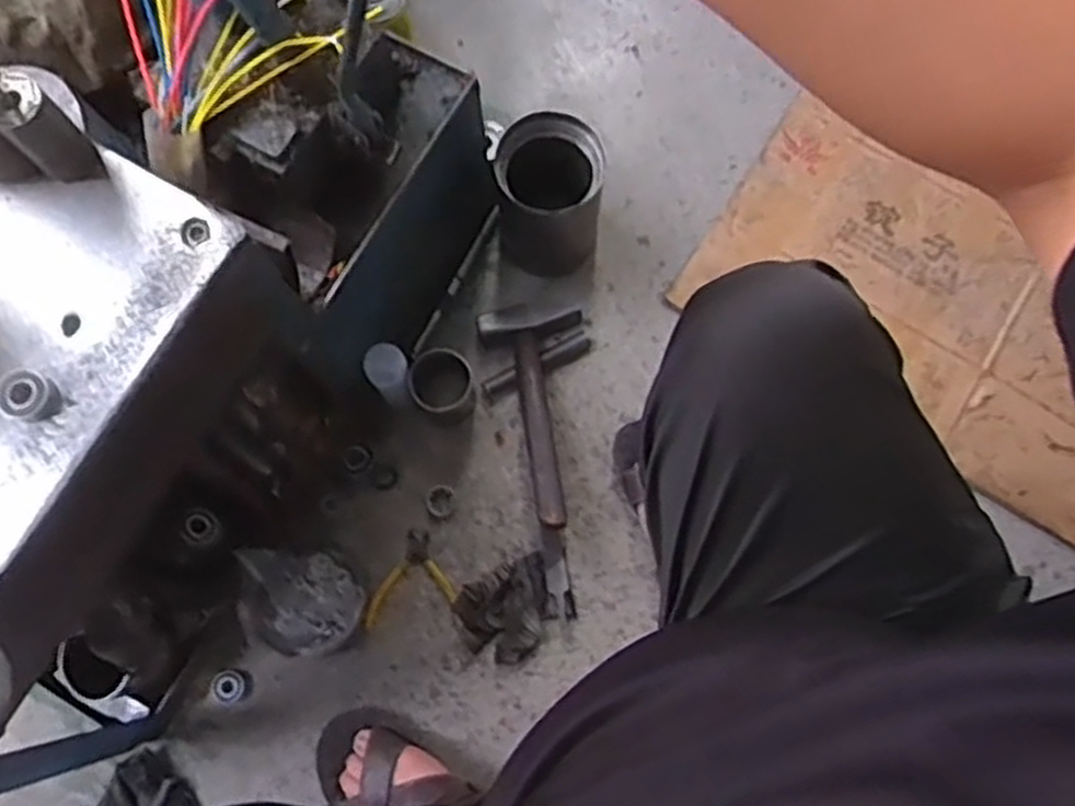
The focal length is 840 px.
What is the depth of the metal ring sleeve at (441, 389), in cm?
97.1
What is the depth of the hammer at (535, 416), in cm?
96.2
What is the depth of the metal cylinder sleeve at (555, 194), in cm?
98.5
